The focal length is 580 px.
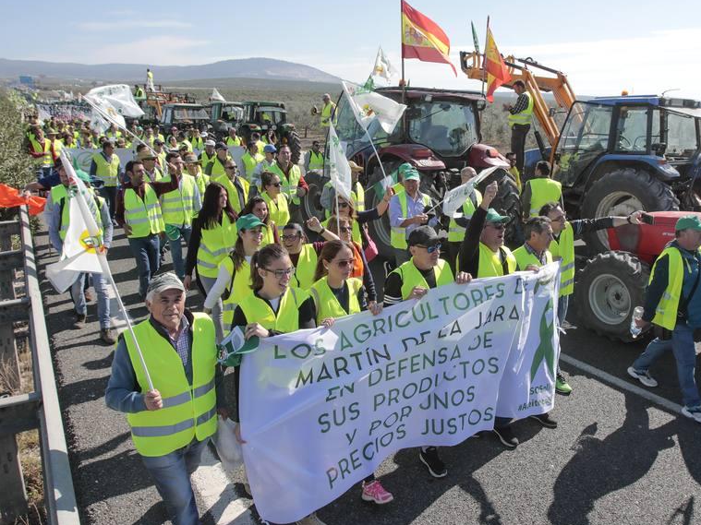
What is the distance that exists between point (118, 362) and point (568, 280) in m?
4.07

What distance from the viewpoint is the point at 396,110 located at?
6.25 metres

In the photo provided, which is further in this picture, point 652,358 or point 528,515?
point 652,358

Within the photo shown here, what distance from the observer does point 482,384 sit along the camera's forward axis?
4.32 m

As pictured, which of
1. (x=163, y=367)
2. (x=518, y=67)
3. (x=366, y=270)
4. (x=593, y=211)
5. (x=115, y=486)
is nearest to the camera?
(x=163, y=367)

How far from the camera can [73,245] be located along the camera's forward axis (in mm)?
3703

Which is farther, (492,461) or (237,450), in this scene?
(492,461)

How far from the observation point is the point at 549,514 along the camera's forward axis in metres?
3.66

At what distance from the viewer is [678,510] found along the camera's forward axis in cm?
359

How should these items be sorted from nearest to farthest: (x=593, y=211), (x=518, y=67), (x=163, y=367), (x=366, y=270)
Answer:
(x=163, y=367) < (x=366, y=270) < (x=593, y=211) < (x=518, y=67)

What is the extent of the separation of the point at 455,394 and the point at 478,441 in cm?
62

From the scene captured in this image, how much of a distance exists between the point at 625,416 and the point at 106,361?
501 centimetres

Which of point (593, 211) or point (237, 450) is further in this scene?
point (593, 211)

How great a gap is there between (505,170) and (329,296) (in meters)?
5.65

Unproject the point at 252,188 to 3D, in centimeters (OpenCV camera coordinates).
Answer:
(-139, -110, 874)

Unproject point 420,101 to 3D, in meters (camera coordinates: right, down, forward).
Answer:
(1.23, -2.77, 9.75)

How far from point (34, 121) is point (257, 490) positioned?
1699 cm

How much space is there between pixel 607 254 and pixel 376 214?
2.87 metres

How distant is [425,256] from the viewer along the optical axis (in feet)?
13.7

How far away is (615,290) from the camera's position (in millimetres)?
5913

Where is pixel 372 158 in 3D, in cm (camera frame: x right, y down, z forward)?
(43, -183, 1006)

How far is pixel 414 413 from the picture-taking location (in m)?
4.11

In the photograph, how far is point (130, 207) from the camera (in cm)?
734
